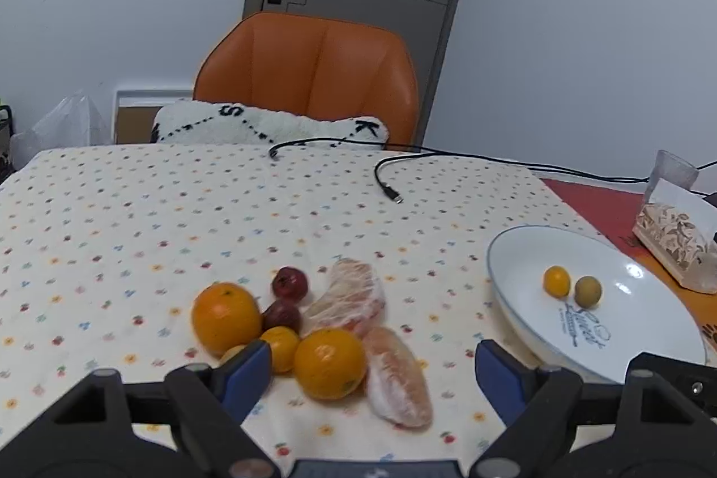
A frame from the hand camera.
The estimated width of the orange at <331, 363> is 3.7 cm.
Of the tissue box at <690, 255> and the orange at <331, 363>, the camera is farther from the tissue box.
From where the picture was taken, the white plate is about 33.0 cm away.
